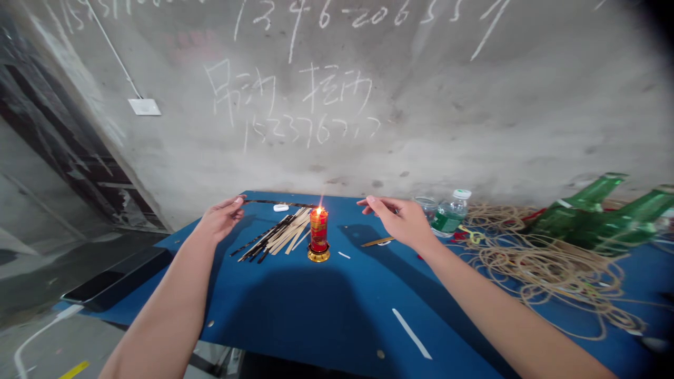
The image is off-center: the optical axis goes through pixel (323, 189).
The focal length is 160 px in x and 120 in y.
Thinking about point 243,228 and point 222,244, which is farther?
point 243,228

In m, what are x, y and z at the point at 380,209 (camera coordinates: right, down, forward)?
(0.095, 0.044, 0.274)

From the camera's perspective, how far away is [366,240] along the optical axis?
46.3 cm

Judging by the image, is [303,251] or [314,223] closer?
[314,223]

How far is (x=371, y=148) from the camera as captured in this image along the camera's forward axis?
2.102 feet

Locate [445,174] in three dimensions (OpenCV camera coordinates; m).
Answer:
(0.489, -0.080, 0.658)

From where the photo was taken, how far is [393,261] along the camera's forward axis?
399mm

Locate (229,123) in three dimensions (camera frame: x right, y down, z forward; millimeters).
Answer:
(-373, -352, 659)

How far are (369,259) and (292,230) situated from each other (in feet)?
0.744

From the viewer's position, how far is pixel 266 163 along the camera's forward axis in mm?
749

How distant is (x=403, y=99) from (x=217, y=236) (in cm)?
73.6

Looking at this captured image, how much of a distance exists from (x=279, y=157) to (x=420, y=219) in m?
0.629

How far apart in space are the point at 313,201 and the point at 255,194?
11.27 inches

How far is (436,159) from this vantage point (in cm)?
63.0

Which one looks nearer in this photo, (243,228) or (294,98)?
(243,228)

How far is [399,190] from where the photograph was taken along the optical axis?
724mm

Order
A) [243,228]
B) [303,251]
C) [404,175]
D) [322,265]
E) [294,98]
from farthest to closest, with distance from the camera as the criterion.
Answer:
[404,175]
[294,98]
[243,228]
[303,251]
[322,265]

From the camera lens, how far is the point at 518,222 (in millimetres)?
470

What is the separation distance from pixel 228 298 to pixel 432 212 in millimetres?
589

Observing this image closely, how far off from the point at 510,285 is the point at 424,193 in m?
0.441

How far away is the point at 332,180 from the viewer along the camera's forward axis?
0.752 metres

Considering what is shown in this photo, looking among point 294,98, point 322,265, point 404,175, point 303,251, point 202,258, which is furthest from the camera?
point 404,175

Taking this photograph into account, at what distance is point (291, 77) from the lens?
0.541m
